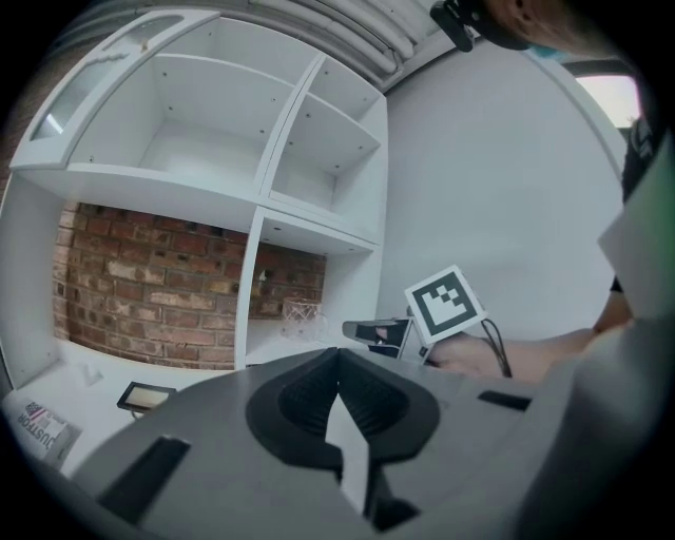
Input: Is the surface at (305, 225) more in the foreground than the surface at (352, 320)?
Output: yes
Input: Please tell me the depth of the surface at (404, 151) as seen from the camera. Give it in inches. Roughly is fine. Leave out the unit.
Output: 30
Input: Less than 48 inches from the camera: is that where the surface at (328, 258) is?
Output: yes
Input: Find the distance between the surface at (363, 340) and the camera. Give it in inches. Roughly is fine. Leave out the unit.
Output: 8
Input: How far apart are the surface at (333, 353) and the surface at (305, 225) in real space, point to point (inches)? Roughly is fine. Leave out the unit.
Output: 9
